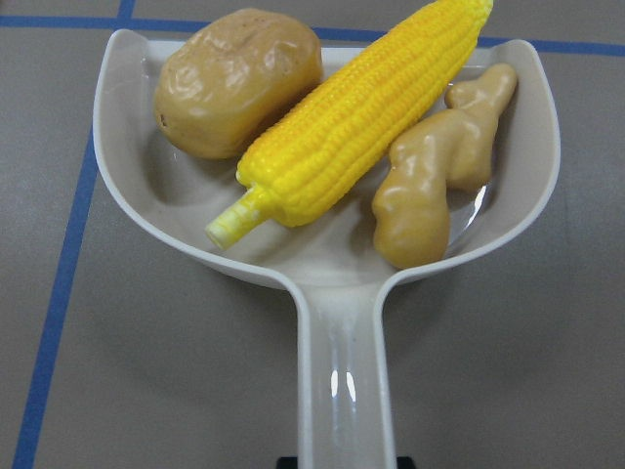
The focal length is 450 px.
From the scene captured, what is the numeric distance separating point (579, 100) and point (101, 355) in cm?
32.6

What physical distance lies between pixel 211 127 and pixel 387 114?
0.085 meters

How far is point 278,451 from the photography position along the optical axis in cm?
21.8

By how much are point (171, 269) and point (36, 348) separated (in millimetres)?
78

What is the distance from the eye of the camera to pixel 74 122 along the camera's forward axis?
282 mm

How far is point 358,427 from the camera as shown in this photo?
14.8cm

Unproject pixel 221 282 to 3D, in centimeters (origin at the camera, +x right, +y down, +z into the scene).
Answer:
(-5.0, 2.5, 24.7)

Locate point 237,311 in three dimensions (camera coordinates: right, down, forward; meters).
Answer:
(-0.040, 0.039, 0.242)

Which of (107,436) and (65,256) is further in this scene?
(65,256)

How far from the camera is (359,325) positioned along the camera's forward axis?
0.159 meters

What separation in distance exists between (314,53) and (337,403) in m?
0.163

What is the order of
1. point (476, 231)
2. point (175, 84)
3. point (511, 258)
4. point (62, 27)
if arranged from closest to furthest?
point (175, 84) < point (476, 231) < point (511, 258) < point (62, 27)

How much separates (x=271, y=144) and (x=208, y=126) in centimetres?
3.1

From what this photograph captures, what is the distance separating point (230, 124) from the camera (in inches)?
8.34

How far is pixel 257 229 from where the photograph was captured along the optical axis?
0.233 m

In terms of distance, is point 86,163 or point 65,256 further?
point 86,163

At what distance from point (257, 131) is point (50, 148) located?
0.142 metres

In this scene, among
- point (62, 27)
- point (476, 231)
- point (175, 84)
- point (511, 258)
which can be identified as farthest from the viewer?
point (62, 27)

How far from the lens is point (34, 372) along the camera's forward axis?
22.9 centimetres

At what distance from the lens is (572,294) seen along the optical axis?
24.9 centimetres

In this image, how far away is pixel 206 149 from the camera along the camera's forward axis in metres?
0.222

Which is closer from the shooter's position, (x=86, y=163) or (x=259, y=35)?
(x=259, y=35)

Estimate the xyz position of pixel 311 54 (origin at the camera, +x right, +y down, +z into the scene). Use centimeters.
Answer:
(-0.1, -8.9, 22.1)
